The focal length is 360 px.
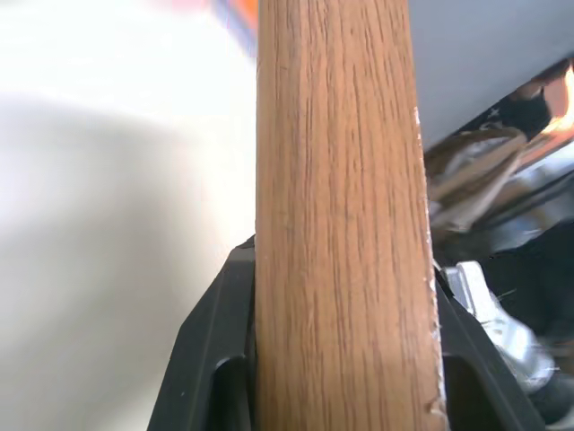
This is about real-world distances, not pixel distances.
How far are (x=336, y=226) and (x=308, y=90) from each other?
0.025 meters

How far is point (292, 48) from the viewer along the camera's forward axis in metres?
0.065

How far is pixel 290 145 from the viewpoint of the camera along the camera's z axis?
0.200 ft

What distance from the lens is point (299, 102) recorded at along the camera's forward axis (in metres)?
0.062

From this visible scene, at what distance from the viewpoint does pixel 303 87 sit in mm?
62

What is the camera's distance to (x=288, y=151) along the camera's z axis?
6.1 cm

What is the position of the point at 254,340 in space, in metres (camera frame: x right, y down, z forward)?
(-0.006, 0.021, 0.060)

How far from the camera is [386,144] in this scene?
0.060 m

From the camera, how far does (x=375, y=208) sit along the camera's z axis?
58 mm

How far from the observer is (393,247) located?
2.25 inches

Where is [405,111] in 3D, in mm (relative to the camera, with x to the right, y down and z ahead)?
(21, -19, 63)

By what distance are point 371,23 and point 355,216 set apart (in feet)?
0.119

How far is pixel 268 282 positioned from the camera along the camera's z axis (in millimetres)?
61

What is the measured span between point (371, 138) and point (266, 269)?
29mm

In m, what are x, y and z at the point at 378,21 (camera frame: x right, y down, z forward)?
(0.017, -0.036, 0.065)

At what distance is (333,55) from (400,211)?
3.0 centimetres

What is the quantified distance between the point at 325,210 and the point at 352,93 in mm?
21
